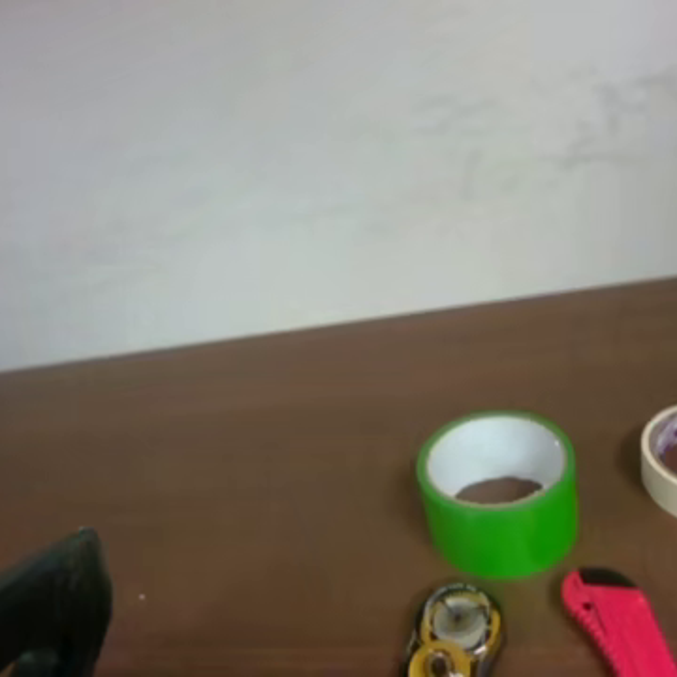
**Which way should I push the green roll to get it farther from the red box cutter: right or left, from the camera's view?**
left

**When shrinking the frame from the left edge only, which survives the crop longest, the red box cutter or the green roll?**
the red box cutter

